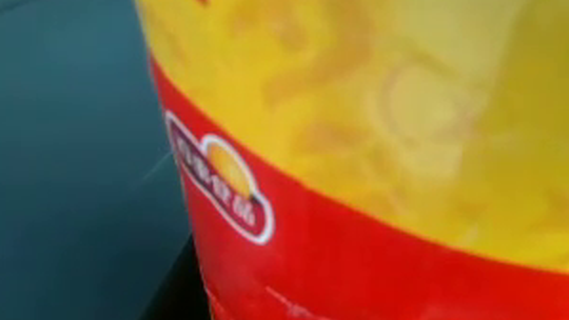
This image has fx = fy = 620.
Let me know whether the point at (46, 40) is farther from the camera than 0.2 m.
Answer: Yep.
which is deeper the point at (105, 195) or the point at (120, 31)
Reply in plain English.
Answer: Comparing how far the point at (105, 195) and the point at (120, 31) are from the camera, the farther is the point at (120, 31).
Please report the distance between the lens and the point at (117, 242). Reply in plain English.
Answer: Measured from the camera, the point at (117, 242) is 0.234 m away.
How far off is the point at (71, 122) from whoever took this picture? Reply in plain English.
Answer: The depth at the point at (71, 122) is 0.262 m.
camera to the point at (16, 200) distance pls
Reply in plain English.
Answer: Seen from the camera, the point at (16, 200) lies at a depth of 0.242 m.
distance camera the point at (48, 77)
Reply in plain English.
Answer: The point at (48, 77) appears at a camera distance of 0.273 m.
